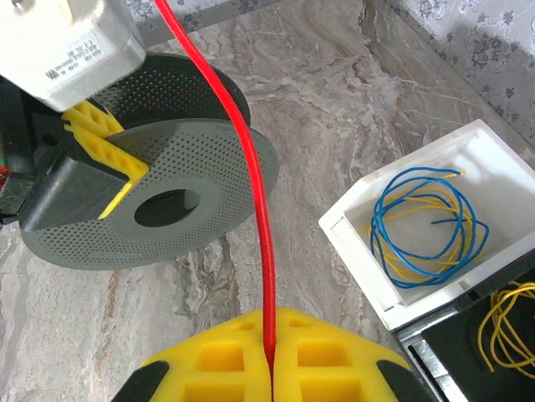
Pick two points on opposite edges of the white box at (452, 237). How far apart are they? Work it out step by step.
Physical size ~ 12.1 cm
Edges: (401, 158), (480, 280)
Size in pixels = sqrt((480 - 401)**2 + (280 - 158)**2) = 145 px
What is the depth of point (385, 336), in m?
0.312
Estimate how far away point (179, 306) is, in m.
0.334
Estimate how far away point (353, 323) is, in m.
0.318
